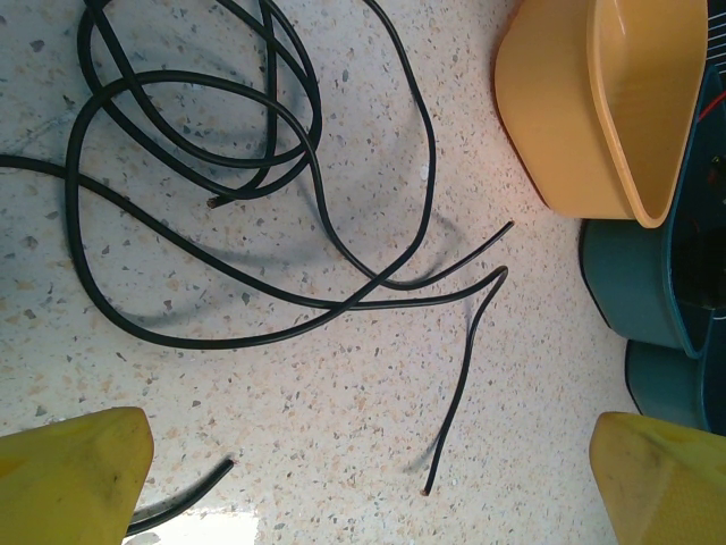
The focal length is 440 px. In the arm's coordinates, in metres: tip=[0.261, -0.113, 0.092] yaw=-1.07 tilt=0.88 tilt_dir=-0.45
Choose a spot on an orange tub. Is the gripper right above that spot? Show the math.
Orange tub: pixel (556, 126)
Going straight down, the gripper lands at: (204, 370)
Gap right in the image ≈ 0.182 m
Gap up in the image ≈ 0.115 m
Image right, in the arm's axes = (cos(yaw), sin(yaw)) = (cos(-1.07), sin(-1.07)) = (0.480, -0.877)
Image up, in the arm's axes = (-sin(yaw), cos(yaw)) = (0.877, 0.480)
Move = gap right × image right + gap up × image up = 0.182 × (0.480, -0.877) + 0.115 × (0.877, 0.480) = (0.188, -0.104) m
New position = tip + move = (0.261, -0.113) + (0.188, -0.104) = (0.449, -0.217) m
Distance to move = √(0.188² + (-0.104)²) = 0.215 m
Lined up (within 0.02 m)? 0.215 ≥ 0.02, so no
